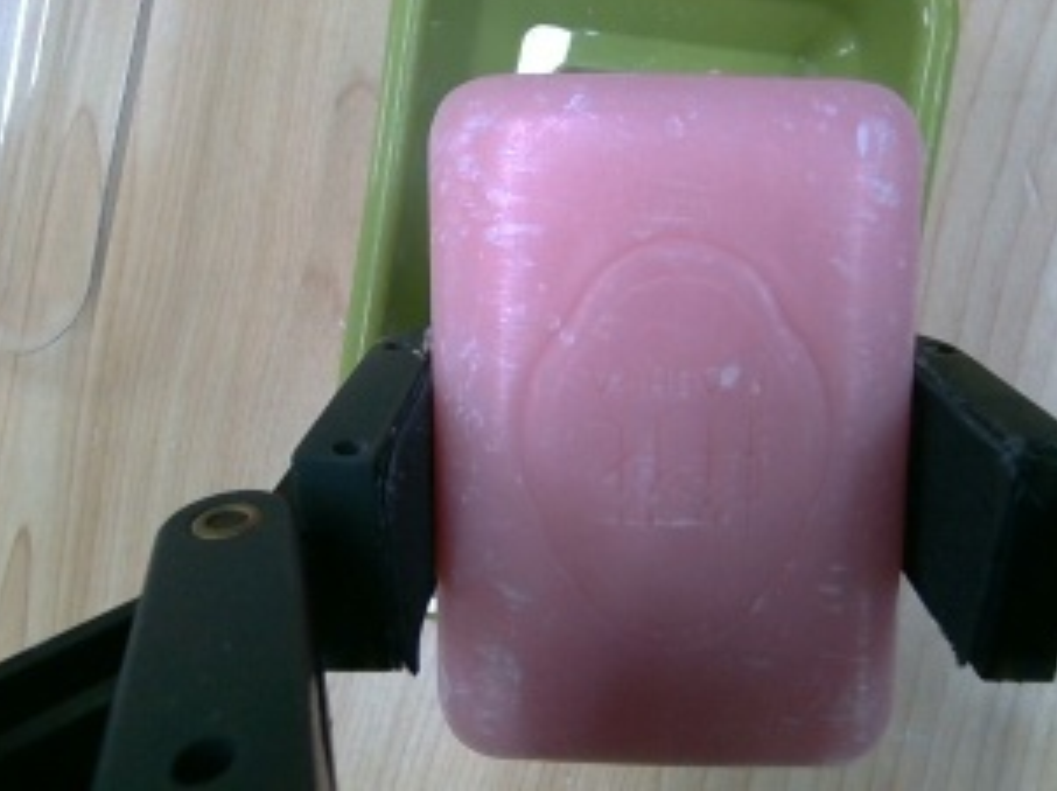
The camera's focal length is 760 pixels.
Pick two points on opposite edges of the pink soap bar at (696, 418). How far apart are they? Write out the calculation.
Physical size ≈ 4.8 cm
Edges: (439, 418), (908, 418)
Size in the image = 908 - 439 = 469 px
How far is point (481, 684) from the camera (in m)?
0.082
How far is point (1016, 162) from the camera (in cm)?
15.1
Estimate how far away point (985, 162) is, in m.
0.152
